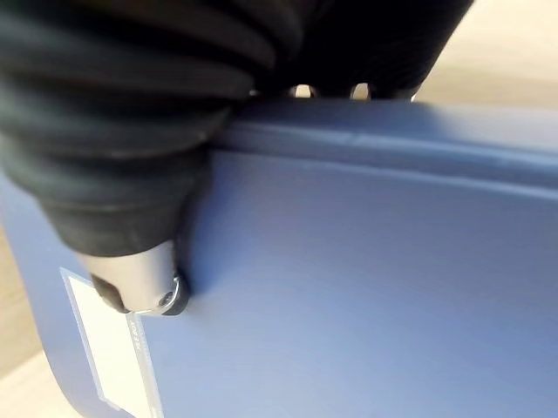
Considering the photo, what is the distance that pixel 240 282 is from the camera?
77 mm

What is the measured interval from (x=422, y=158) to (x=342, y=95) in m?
0.05

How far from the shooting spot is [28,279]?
0.14 meters

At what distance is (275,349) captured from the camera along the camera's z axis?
0.08 metres

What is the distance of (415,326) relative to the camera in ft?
0.20

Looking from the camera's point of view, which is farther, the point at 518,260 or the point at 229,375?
the point at 229,375

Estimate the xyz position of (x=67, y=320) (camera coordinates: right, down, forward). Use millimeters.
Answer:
(-99, 50, 137)

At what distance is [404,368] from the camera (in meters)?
0.07

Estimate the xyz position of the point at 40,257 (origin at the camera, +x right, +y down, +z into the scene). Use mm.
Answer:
(-102, 16, 124)

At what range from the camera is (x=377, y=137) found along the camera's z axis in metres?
0.05

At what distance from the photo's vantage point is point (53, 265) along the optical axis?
122mm

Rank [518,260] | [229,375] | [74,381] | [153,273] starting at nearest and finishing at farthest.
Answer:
1. [518,260]
2. [153,273]
3. [229,375]
4. [74,381]

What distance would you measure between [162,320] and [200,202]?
0.05 metres

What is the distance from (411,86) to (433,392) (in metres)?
0.09

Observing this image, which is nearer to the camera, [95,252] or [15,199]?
[95,252]

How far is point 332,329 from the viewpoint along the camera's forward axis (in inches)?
2.71
